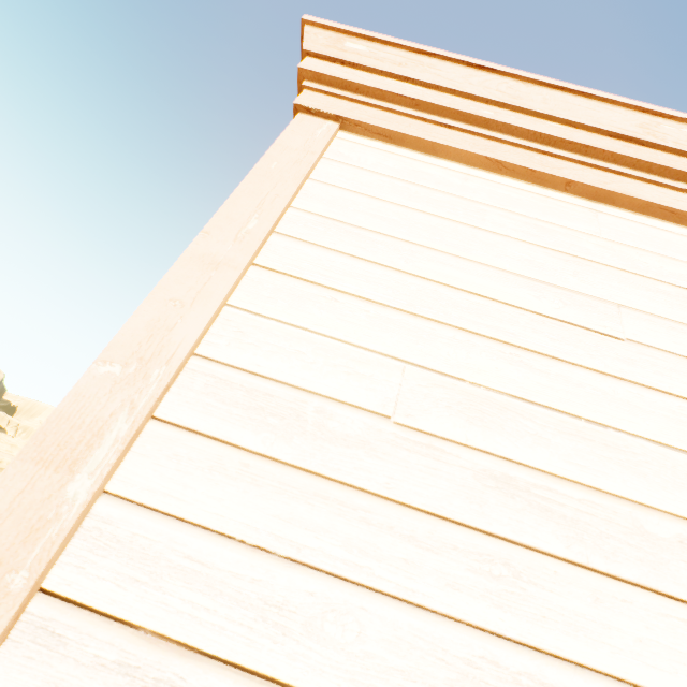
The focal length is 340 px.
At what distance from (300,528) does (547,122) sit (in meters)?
1.84

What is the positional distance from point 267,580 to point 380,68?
1920mm

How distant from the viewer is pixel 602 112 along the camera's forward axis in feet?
4.91

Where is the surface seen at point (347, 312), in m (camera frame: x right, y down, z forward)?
(0.01, -0.09, 0.97)

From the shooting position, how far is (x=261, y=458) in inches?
29.1

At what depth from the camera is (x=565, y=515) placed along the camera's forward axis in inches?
29.4

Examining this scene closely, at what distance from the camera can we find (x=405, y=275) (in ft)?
3.51

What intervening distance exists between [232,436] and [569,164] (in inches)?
65.6

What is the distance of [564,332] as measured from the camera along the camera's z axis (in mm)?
1022

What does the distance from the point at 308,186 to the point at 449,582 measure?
4.04 feet

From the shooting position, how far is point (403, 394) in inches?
33.7

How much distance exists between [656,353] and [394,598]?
40.1 inches

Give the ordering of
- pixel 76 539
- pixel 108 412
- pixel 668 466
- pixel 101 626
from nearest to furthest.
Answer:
pixel 101 626 → pixel 76 539 → pixel 108 412 → pixel 668 466

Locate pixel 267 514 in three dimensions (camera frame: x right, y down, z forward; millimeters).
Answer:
(-151, 341, 685)

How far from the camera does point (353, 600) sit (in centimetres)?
63

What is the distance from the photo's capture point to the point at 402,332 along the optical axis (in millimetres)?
956

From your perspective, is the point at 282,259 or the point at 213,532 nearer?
the point at 213,532

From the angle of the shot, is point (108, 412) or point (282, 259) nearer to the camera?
point (108, 412)

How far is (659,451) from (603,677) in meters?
0.52

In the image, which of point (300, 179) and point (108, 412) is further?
point (300, 179)

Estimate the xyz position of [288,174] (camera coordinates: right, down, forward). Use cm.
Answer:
(-20, -61, 123)

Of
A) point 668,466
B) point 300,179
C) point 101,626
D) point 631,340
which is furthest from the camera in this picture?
point 300,179

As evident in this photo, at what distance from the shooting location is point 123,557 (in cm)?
62
